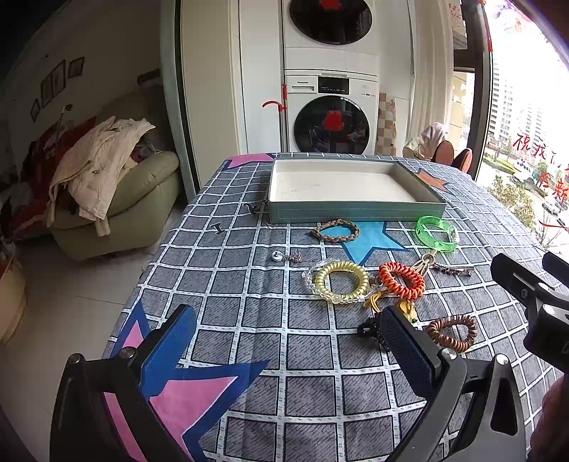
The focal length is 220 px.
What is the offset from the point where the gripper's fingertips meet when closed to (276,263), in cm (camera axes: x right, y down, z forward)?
(-1.2, -1.2, 11.9)

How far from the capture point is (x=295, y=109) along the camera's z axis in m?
1.164

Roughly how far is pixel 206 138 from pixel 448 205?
3.621 ft

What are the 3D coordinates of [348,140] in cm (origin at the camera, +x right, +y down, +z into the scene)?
(39.8, -66.5, 127.4)

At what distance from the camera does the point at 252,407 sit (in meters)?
0.127

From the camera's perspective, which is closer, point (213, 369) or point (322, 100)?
point (213, 369)

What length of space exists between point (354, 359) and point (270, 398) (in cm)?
7.4

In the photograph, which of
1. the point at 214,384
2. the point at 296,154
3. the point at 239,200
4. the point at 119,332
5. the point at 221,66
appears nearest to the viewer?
the point at 214,384

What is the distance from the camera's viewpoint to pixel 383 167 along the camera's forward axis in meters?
0.456

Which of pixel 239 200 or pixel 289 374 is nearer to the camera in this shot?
pixel 289 374

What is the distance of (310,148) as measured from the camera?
1.318 meters

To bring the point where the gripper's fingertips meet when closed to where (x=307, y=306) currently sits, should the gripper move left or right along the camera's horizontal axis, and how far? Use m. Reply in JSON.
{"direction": "right", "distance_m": 0.020}

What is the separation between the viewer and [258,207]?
1.150ft

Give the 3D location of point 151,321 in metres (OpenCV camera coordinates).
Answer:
(-0.141, 0.081, 0.187)

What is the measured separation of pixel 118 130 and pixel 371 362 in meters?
1.448

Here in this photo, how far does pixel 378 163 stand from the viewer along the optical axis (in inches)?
17.74

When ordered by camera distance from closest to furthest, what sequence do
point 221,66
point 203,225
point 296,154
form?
point 203,225
point 296,154
point 221,66

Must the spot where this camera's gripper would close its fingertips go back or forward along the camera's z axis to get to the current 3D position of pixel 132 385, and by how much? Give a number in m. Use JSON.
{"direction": "back", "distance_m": 0.084}

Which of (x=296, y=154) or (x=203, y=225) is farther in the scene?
(x=296, y=154)

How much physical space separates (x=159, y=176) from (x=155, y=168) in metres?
0.051

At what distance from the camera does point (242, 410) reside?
0.410ft

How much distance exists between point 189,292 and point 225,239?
95 mm

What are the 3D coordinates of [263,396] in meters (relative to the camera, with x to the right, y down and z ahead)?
(-0.017, 0.115, 0.135)

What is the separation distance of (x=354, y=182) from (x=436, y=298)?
0.292m

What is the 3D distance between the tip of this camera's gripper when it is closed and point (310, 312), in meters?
0.075

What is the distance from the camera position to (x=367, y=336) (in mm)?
171

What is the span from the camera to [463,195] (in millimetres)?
396
